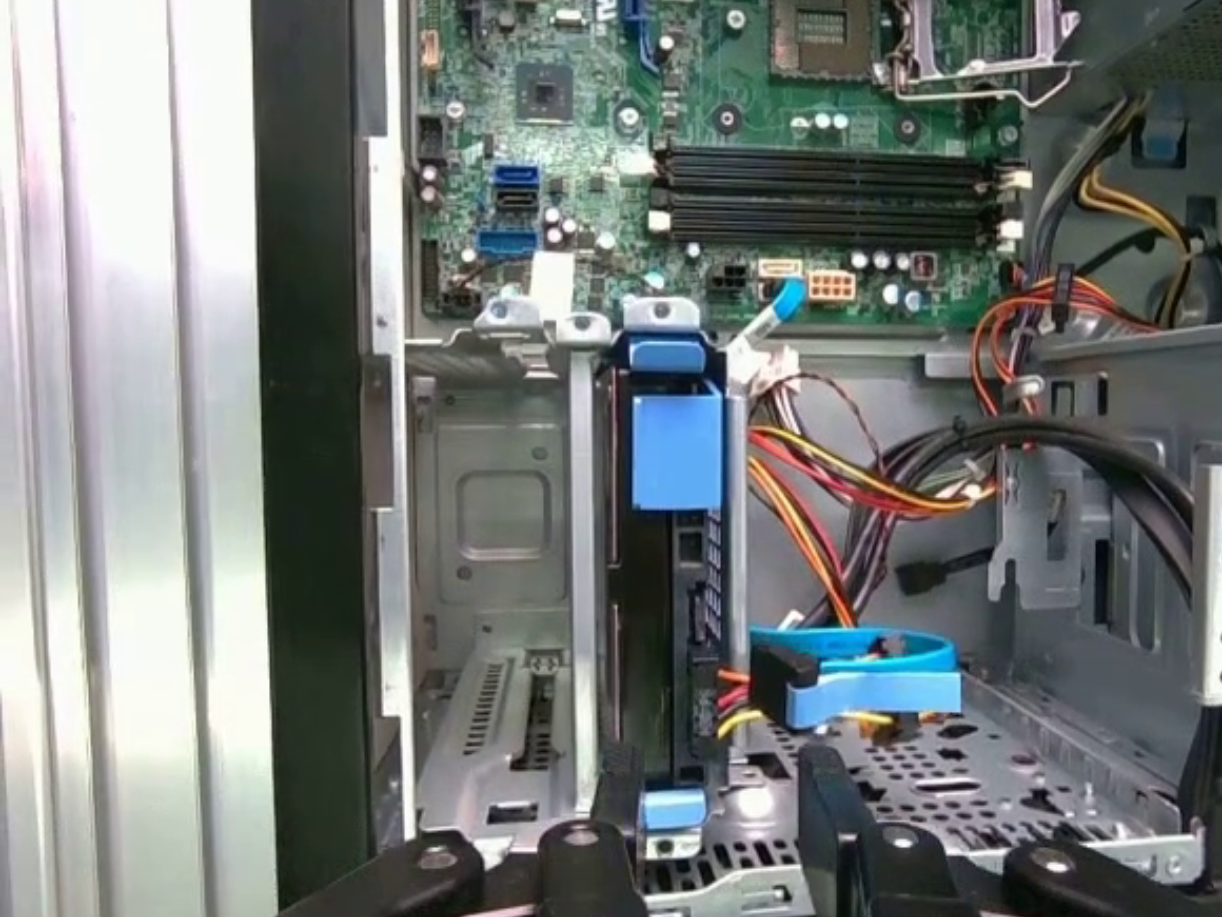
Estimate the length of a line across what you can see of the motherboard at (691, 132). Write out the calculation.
Actual span ≈ 24.1 cm
Edge pixels: (414, 132), (1020, 132)
Span in the image = 1020 - 414 = 606 px
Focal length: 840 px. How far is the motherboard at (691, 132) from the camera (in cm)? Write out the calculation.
Depth = focal length * actual span / span in the image = 840 * 24.1 / 606 = 33.4 cm
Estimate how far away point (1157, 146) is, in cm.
35.9
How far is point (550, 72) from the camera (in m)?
0.32
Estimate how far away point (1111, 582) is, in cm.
35.9
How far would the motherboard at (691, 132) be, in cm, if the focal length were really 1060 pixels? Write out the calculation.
Depth = focal length * actual span / span in the image = 1060 * 24.1 / 606 = 42.2 cm
